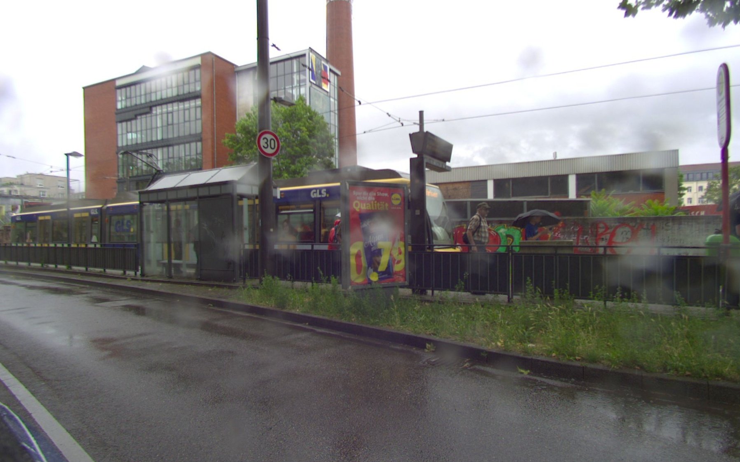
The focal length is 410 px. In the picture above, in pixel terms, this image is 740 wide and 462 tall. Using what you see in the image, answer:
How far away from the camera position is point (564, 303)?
248 inches

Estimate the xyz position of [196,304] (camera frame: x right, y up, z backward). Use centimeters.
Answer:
(-390, -160, -912)

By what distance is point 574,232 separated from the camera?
16.1 m

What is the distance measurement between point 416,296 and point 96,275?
38.7 feet

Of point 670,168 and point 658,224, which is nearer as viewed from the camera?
point 658,224

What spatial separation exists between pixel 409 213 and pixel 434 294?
1.55 m

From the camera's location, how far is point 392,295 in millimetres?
7280

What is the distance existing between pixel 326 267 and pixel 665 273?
6030 mm

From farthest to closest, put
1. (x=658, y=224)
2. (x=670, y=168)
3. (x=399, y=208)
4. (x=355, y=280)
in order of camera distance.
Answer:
(x=670, y=168), (x=658, y=224), (x=399, y=208), (x=355, y=280)

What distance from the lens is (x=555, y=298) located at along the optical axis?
22.8ft

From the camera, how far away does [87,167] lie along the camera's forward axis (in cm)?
4484

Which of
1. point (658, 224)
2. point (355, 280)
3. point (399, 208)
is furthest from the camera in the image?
point (658, 224)

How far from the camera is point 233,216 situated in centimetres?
1033

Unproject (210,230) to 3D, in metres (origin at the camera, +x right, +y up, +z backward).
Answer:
(-4.22, 0.02, -10.77)

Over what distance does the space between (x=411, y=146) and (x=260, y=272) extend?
4.67 meters

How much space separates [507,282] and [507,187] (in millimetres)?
16768

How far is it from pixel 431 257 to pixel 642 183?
849 inches

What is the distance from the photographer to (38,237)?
22.3 metres

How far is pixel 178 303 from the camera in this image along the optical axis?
31.3 ft

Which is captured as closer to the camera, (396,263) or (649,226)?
(396,263)

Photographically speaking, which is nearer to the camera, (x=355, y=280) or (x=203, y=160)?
(x=355, y=280)

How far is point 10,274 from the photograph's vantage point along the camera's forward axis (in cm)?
1724

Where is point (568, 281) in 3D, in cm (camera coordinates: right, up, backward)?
(324, -81, -685)
